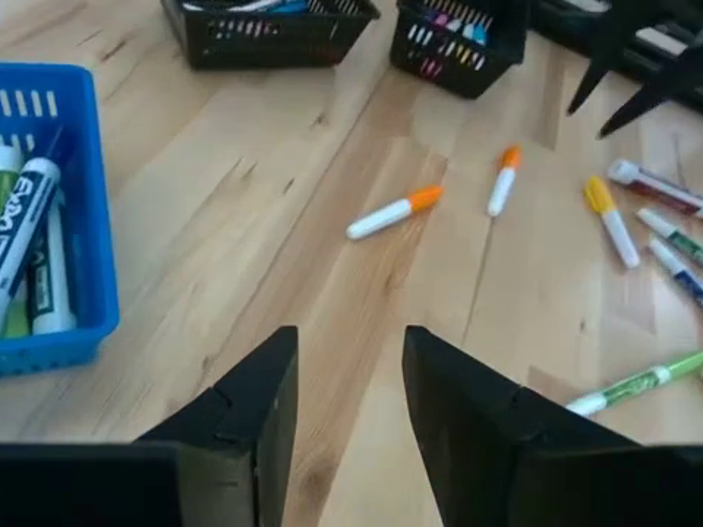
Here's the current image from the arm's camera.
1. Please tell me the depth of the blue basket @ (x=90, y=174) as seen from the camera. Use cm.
20.6 cm
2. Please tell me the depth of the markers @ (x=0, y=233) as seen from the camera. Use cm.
19.0 cm
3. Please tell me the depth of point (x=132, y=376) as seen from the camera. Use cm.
21.0 cm
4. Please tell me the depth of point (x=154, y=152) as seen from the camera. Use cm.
28.8 cm
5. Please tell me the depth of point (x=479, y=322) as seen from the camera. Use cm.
29.7 cm
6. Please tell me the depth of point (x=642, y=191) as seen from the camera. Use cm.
43.6 cm
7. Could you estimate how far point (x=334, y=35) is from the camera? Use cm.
36.5 cm
